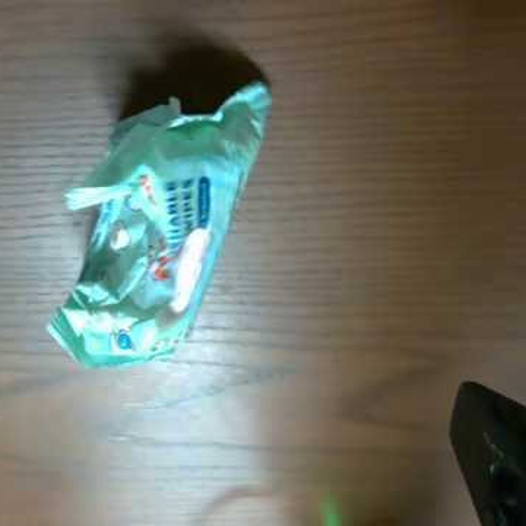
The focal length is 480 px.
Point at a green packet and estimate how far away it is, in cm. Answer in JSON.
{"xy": [167, 183], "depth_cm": 14.8}
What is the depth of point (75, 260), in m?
0.212
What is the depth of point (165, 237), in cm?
15.7
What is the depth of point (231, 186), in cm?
16.3
